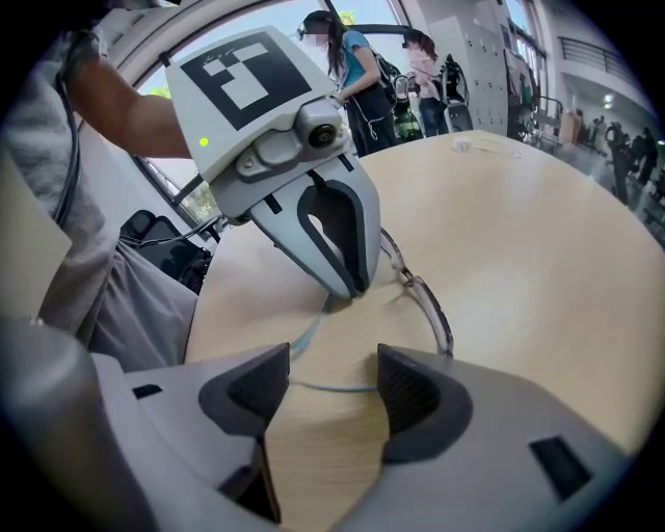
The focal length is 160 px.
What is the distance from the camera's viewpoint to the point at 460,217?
0.161m

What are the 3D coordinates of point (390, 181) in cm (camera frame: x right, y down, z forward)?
(11.1, -16.5, 26.6)

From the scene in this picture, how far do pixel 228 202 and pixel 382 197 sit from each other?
0.226 meters

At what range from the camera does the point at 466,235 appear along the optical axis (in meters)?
0.146

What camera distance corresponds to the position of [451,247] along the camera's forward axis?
147 millimetres

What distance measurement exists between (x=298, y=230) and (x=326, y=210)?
5.3 cm

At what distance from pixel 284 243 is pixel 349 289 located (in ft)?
0.253

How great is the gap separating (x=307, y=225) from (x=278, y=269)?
0.401ft

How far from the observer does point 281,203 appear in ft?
0.384

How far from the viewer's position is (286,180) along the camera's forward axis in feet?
0.357

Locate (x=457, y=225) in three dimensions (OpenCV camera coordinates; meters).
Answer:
(0.152, -0.051, 0.157)

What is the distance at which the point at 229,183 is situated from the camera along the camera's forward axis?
0.345 feet

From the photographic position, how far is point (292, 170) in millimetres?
108

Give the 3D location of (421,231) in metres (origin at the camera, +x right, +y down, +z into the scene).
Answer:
(0.111, -0.045, 0.176)

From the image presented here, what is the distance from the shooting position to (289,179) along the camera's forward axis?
0.358 feet

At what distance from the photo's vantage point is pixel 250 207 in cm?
11.2
